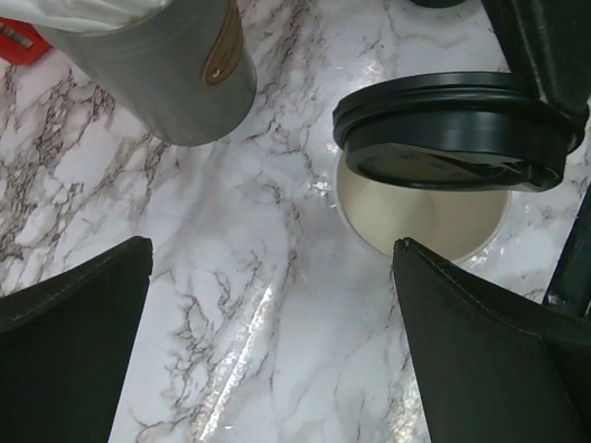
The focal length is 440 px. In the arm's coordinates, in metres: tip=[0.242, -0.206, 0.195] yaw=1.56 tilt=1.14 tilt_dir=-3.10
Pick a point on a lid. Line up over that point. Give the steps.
Lid: pixel (467, 130)
Going straight down, the gripper lands at: (307, 284)
Offset right in the image ~ 0.061 m
Offset up in the image ~ 0.031 m
Image right, in the arm's axes = (cos(yaw), sin(yaw)) = (cos(1.56), sin(1.56)) = (0.011, 1.000)
Image up, in the arm's axes = (-sin(yaw), cos(yaw)) = (-1.000, 0.011)
Move = offset right * image right + offset up * image up = 0.061 * (0.011, 1.000) + 0.031 * (-1.000, 0.011) = (-0.030, 0.061) m
New position = tip + move = (0.242, -0.206) + (-0.030, 0.061) = (0.212, -0.145) m
Distance to move = sqrt((-0.030)**2 + 0.061**2) = 0.068 m
Lined up to begin with (within 0.02 m)? 0.068 >= 0.02, so no
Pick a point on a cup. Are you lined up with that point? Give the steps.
Cup: pixel (390, 223)
Going straight down, the gripper lands at: (307, 284)
Offset right in the image ~ 0.062 m
Offset up in the image ~ 0.044 m
Image right, in the arm's axes = (cos(yaw), sin(yaw)) = (cos(1.56), sin(1.56)) = (0.011, 1.000)
Image up, in the arm's axes = (-sin(yaw), cos(yaw)) = (-1.000, 0.011)
Move = offset right * image right + offset up * image up = 0.062 * (0.011, 1.000) + 0.044 * (-1.000, 0.011) = (-0.043, 0.062) m
New position = tip + move = (0.242, -0.206) + (-0.043, 0.062) = (0.199, -0.144) m
Distance to move = sqrt((-0.043)**2 + 0.062**2) = 0.075 m
Lined up (within 0.02 m)? 0.075 >= 0.02, so no
